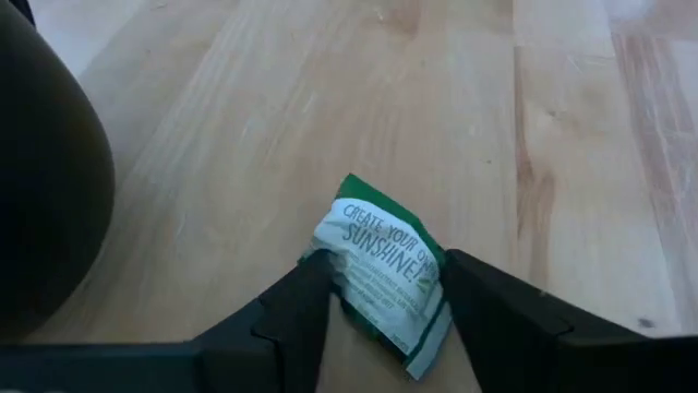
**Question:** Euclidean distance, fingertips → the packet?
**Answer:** 7 millimeters

